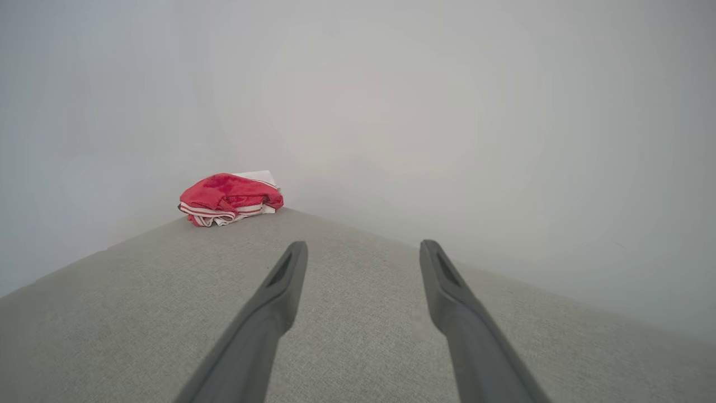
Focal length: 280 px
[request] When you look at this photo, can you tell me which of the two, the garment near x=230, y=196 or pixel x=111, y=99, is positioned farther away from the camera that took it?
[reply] pixel x=111, y=99
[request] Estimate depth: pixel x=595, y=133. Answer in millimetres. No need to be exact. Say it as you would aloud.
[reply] three hundred sixty-seven millimetres
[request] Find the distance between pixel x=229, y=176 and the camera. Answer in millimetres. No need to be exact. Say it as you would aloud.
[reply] five hundred thirty-four millimetres
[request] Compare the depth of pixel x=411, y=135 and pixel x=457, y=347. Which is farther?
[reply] pixel x=411, y=135
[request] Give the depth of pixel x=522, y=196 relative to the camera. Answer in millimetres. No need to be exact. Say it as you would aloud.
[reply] four hundred forty-eight millimetres
